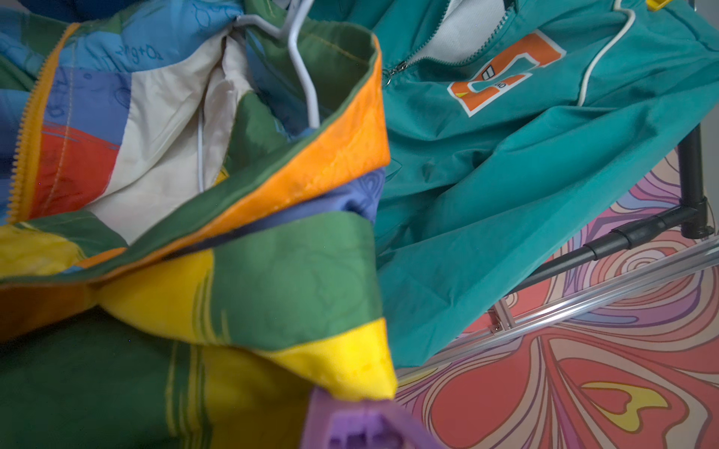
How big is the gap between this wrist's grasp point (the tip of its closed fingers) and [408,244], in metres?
0.150

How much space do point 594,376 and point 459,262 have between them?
599mm

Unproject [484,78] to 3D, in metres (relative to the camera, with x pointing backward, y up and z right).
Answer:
(-0.245, 0.133, 0.133)

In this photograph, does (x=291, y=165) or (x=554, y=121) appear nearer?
(x=291, y=165)

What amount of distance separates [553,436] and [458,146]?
0.562m

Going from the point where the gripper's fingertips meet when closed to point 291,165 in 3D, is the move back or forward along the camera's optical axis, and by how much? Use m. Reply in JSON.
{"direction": "back", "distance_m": 0.027}

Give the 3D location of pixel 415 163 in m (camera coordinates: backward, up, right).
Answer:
(-0.256, 0.058, 0.069)

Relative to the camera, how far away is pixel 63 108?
0.146m

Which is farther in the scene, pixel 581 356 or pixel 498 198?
pixel 581 356

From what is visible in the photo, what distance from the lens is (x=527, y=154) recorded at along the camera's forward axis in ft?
0.639

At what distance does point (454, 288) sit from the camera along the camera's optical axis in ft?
0.590

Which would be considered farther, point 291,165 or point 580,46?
point 580,46

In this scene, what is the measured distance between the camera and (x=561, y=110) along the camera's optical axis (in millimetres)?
205

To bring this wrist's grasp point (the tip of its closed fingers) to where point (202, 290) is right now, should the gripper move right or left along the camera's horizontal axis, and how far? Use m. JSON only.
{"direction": "left", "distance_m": 0.042}

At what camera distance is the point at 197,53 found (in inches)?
6.68

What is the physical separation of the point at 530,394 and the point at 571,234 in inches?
22.14

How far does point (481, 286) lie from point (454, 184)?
94 millimetres

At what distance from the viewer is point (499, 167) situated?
0.660 feet

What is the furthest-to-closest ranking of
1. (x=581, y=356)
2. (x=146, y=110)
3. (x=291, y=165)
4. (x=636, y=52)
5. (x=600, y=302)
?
(x=600, y=302) → (x=581, y=356) → (x=636, y=52) → (x=146, y=110) → (x=291, y=165)

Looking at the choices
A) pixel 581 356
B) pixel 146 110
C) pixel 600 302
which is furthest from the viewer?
pixel 600 302

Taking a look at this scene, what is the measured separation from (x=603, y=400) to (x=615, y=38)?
59.9 centimetres

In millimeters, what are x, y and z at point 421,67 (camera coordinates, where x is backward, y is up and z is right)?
(-284, 165, 84)

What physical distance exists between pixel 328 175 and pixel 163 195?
155 millimetres

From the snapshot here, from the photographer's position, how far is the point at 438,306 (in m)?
0.180

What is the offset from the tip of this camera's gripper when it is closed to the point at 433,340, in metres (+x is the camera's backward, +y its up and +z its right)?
(-0.082, -0.026, 0.060)

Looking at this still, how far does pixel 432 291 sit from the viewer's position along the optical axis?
18.6 cm

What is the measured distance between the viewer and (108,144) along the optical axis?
0.521 ft
